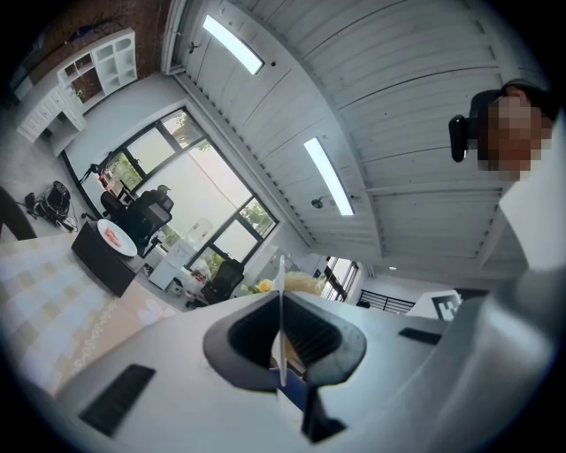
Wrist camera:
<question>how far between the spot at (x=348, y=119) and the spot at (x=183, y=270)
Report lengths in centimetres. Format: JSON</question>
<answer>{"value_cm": 319.7}</answer>
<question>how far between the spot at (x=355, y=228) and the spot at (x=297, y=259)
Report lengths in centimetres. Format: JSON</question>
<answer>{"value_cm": 167.7}</answer>
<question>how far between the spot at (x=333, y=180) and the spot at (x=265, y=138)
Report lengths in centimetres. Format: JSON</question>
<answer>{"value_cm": 142.5}</answer>
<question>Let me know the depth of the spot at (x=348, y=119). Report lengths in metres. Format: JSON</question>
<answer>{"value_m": 1.197}</answer>
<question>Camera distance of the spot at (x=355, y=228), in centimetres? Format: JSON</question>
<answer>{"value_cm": 246.9}</answer>
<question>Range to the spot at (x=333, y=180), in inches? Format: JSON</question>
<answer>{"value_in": 61.8}</answer>
